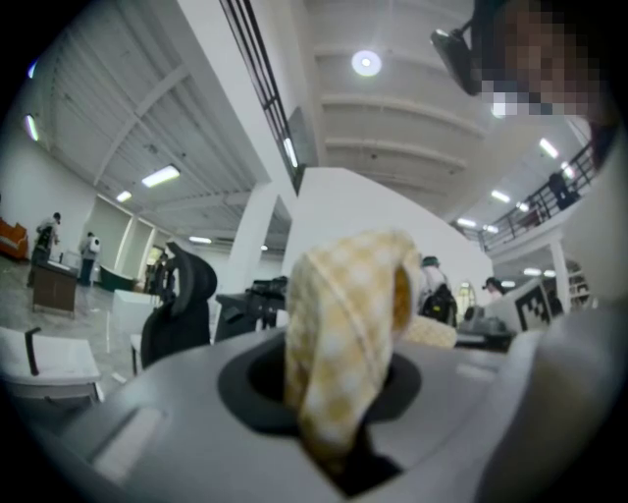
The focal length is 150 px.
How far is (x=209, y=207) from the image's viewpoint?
294.8 cm

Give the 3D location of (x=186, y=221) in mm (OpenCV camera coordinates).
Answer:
(-4155, -983, 3870)

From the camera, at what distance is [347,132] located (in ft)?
13.743

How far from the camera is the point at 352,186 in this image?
270.0 cm

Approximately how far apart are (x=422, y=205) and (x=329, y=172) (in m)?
6.601

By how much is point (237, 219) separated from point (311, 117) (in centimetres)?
306.3

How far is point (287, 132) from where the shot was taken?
213.7 centimetres

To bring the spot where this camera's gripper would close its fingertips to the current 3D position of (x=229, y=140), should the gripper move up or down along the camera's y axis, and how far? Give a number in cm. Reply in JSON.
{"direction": "up", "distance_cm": 136.4}

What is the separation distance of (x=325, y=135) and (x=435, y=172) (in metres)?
4.586

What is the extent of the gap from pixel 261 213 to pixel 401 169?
609.4 cm

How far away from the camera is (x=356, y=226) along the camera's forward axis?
7.999 ft

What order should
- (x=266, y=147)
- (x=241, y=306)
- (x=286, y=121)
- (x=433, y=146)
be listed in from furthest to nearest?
(x=433, y=146), (x=286, y=121), (x=266, y=147), (x=241, y=306)

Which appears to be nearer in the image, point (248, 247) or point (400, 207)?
point (248, 247)

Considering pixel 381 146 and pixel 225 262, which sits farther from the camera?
pixel 225 262

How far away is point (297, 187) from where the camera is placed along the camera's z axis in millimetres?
2927

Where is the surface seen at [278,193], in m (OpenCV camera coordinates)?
(-0.498, -0.797, 1.894)

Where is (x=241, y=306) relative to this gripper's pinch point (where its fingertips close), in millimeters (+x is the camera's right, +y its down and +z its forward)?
(-437, 266, 678)

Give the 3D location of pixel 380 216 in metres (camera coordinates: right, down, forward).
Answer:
(1.151, -0.621, 2.448)

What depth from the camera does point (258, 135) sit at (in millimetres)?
1218

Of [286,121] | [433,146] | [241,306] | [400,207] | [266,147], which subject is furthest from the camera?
[433,146]

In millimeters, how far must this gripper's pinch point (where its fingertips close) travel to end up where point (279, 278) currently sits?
845

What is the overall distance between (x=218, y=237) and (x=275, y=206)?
3.650m

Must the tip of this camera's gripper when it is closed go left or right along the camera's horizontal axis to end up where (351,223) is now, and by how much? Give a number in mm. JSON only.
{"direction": "right", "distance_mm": 622}

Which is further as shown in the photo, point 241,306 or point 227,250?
point 227,250

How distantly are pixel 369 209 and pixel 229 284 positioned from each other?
242.4cm

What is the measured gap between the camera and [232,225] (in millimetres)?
3822

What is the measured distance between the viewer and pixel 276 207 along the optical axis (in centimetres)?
226.6
